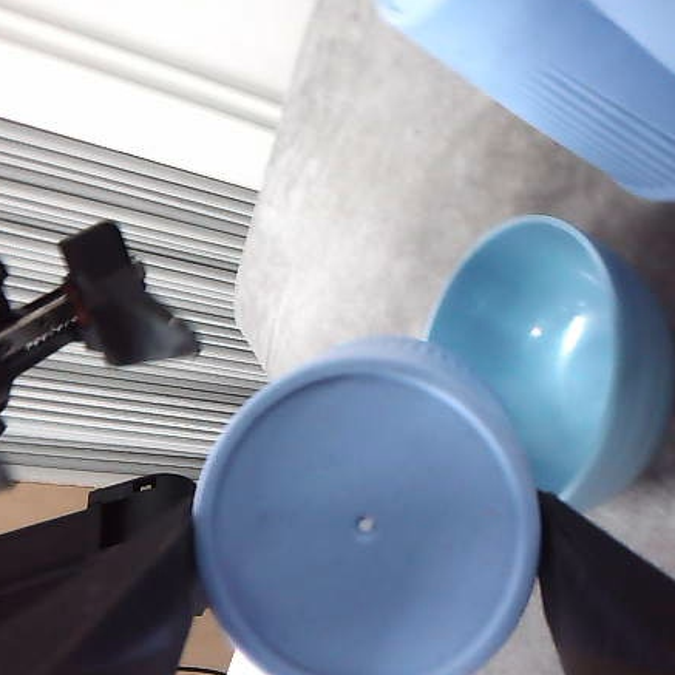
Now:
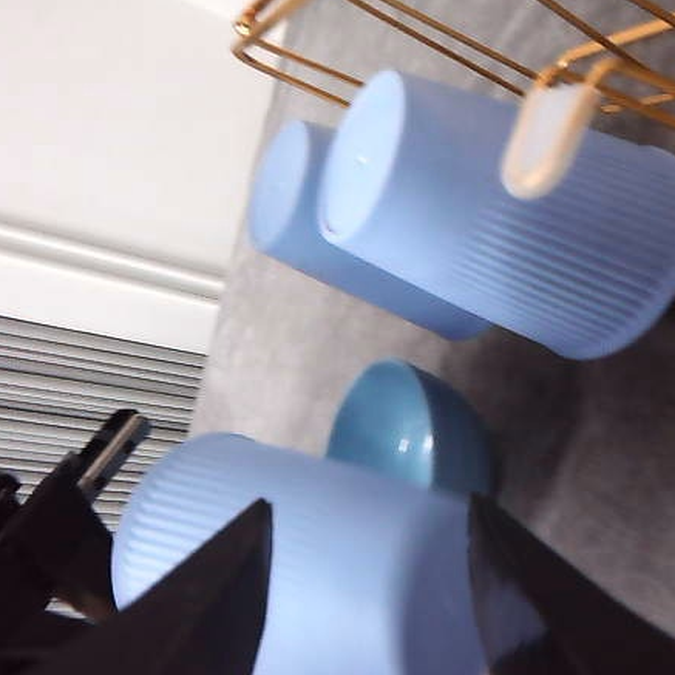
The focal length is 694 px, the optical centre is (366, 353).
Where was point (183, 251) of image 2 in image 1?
[231, 65]
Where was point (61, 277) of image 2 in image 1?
[96, 86]
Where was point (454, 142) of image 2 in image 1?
out of view
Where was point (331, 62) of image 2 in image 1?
out of view
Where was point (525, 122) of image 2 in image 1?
out of view
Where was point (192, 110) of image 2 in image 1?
out of view
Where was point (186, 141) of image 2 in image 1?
out of view
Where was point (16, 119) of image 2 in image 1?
out of view
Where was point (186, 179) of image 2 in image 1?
out of view
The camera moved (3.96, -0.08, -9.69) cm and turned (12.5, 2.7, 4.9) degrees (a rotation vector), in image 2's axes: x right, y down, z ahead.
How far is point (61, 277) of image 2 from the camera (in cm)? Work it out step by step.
In image 1: (96, 86)
Lens distortion: small
Without the rotation = (96, 86) rotated by (-12.5, -2.7, -4.9) degrees = (58, 269)
Shift in y = 269 - 277 = -8 px, too small to triangulate
Depth by eye ≈ 130.2 cm
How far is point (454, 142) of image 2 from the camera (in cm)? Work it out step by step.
In image 1: out of view, so can't triangulate
Depth by eye ≈ 20.2 cm
